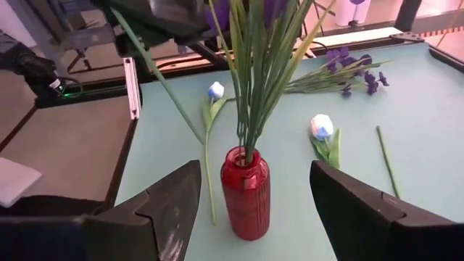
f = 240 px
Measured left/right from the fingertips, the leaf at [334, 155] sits 14.6 centimetres to the right.
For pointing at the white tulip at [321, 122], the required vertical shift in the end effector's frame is down.
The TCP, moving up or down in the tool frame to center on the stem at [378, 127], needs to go 8.9 centimetres down.
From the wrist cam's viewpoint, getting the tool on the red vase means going down.
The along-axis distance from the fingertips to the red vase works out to 9.9 centimetres.
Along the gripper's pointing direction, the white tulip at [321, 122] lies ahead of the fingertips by 29.1 centimetres.
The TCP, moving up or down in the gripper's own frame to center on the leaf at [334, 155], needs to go 11.0 centimetres down.
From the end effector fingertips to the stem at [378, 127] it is 40.7 centimetres.
